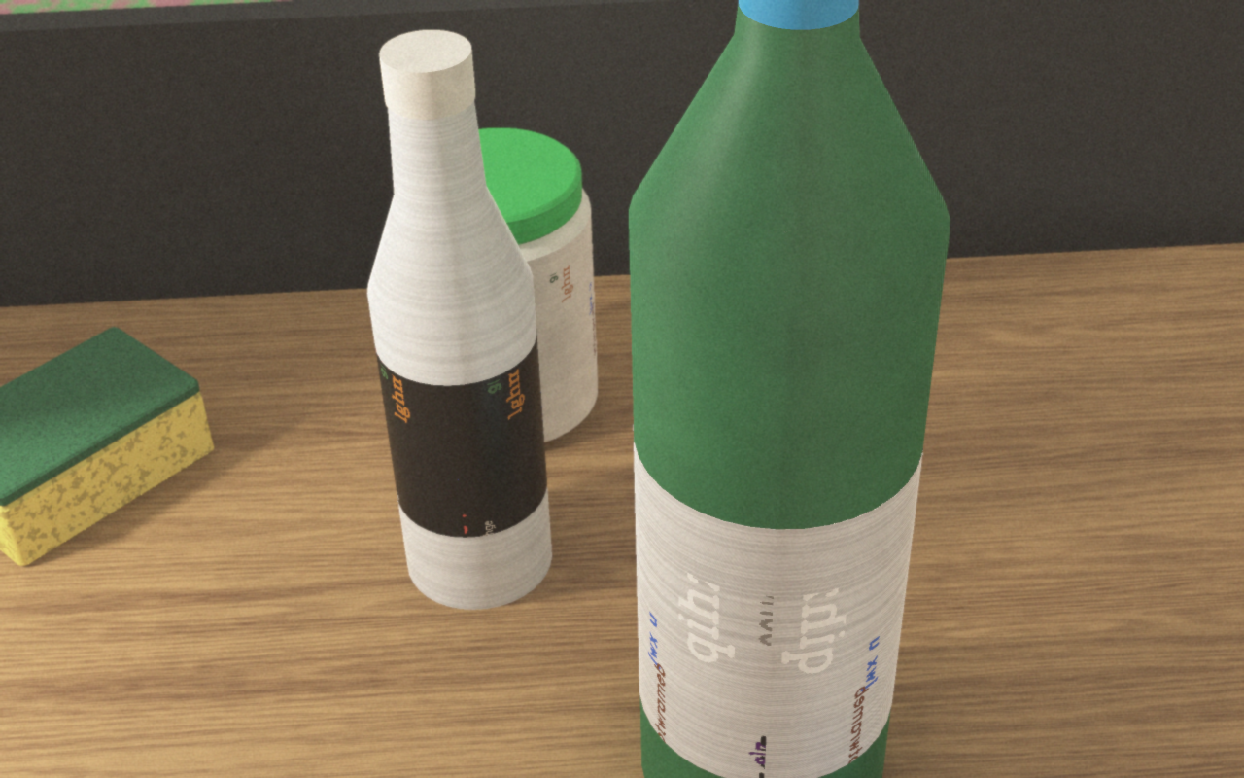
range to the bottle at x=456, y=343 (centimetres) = 57.0
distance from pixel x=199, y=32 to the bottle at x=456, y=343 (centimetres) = 31.2
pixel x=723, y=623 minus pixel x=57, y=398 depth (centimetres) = -20.9
